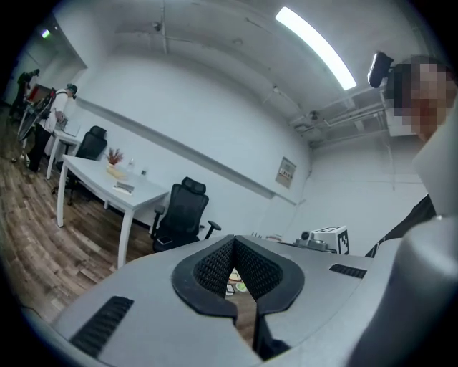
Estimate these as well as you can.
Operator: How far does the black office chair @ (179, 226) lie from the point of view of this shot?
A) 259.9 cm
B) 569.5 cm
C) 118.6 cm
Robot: C) 118.6 cm
